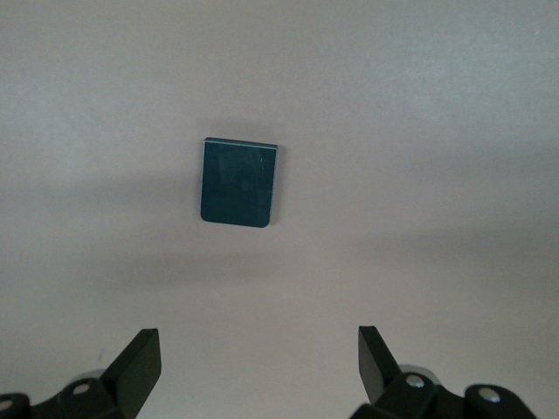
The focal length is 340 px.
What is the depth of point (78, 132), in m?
0.342
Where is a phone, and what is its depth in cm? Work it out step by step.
Pixel: (238, 183)
Edge pixels: (233, 224), (241, 141)
Size in the image = √((241 − 233)² + (224 − 141)²) = 83 px
True size ≈ 8.4 cm
Depth = focal length × true size ÷ size in the image = 340 × 8.4 ÷ 83 = 34.4 cm
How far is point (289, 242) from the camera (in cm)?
36.4
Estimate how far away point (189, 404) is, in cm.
41.5
